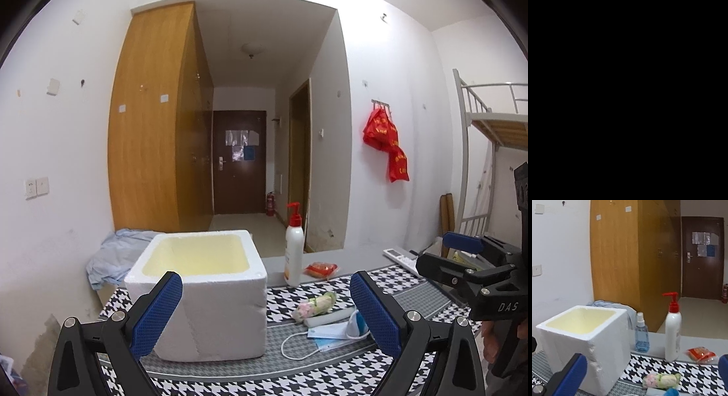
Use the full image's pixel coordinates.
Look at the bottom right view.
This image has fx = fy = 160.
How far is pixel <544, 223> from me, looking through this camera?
Looks like 1.11 m.
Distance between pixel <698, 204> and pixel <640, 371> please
Best guess: 4.01 m.
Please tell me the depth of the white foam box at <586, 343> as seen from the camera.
Roughly 0.27 m.
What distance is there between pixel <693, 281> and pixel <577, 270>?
Estimated: 2.94 m.
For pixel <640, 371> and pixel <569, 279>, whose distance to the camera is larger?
Looks like pixel <569, 279>.
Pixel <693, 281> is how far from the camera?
Around 3.65 m.
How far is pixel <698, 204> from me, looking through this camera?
I'd say 3.10 m.
